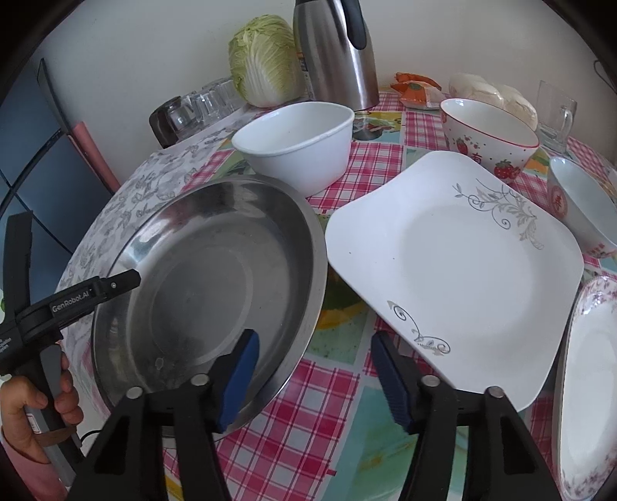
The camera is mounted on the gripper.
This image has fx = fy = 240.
The camera's distance to the point at (294,244) comes out to seven inches.
Measured point to point, the point at (373,287) and the point at (348,162) are six inches apart.
Measured from the camera, the strawberry bowl at (488,142) is five inches away.
